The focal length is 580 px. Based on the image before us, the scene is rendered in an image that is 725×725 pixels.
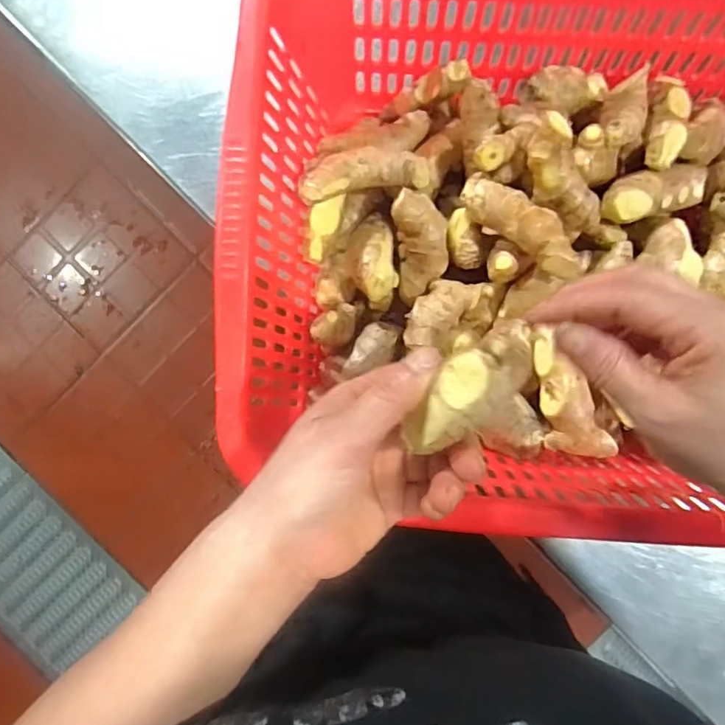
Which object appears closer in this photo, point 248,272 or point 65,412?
point 248,272

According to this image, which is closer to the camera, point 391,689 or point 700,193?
point 391,689

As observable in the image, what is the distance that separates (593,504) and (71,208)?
1340 mm

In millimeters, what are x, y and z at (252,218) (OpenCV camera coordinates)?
(-63, -80, 338)

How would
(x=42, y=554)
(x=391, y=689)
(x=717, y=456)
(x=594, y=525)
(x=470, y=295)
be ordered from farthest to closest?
(x=42, y=554) > (x=470, y=295) > (x=594, y=525) > (x=391, y=689) > (x=717, y=456)

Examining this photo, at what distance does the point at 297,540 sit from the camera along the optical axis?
237mm

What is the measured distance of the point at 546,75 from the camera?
41.1cm

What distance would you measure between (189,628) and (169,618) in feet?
0.04

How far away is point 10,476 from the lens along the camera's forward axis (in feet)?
4.19

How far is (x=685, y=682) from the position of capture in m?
0.43

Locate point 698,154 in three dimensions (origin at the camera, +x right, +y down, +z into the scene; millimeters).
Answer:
(226, -137, 409)

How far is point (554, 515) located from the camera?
32.2cm

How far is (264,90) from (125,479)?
3.883 feet

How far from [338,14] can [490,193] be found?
0.479ft

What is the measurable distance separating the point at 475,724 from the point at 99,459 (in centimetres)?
127.4

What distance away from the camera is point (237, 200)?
333mm

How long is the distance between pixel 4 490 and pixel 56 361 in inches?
12.50

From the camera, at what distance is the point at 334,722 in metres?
0.24

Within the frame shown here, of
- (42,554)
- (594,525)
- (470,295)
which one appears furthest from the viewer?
(42,554)

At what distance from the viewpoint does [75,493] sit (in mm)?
1290

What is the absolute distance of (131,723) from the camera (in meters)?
0.23

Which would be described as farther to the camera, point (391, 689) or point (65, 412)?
point (65, 412)

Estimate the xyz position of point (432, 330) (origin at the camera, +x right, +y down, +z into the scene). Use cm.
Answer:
(4.8, -2.0, 40.2)
